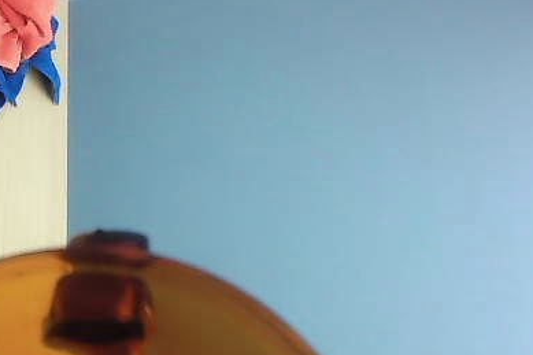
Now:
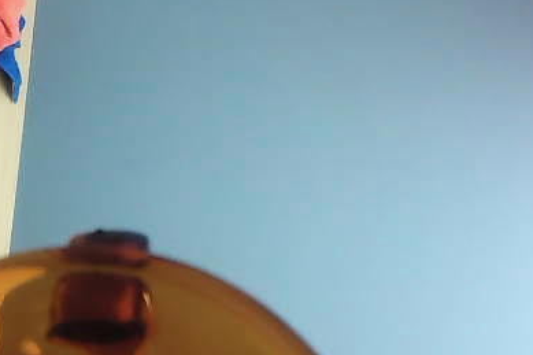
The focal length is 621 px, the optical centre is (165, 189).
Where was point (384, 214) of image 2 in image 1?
[449, 181]
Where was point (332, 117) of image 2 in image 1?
[382, 87]
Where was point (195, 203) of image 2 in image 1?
[249, 191]
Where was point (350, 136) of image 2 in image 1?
[403, 105]
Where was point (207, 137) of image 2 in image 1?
[255, 124]
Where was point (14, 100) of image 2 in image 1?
[55, 102]
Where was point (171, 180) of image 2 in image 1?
[223, 170]
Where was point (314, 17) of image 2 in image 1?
out of view
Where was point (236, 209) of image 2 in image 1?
[292, 192]
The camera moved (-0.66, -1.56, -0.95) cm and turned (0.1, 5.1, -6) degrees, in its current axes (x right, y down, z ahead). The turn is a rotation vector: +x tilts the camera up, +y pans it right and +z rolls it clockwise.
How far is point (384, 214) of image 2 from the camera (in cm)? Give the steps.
In image 1: (449, 181)
Lens distortion: small
With the camera's turn undone = (449, 181) rotated by (-0.1, -5.1, 6) degrees = (384, 208)
Disparity in y = 208 - 214 = -6 px, too small to triangulate
Depth by eye ≈ 183.7 cm
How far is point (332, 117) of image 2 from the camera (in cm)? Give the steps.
In image 1: (382, 87)
Lens distortion: small
With the camera's turn undone = (382, 87) rotated by (-0.1, -5.1, 6) degrees = (331, 111)
Disparity in y = 111 - 117 = -6 px, too small to triangulate
Depth by eye ≈ 201.6 cm
